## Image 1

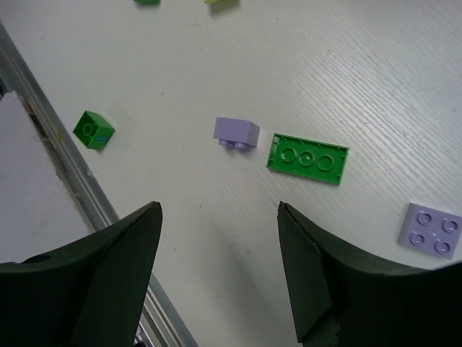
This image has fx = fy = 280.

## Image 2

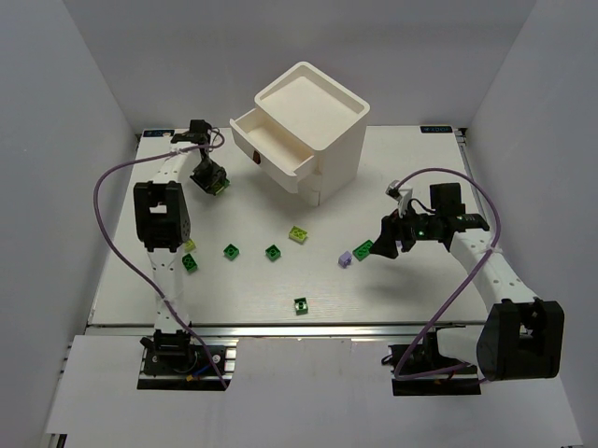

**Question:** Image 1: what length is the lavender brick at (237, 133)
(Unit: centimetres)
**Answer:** 4.1

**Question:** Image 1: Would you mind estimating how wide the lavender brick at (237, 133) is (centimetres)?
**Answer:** 2.4

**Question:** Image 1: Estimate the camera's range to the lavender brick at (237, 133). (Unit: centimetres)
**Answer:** 24.3

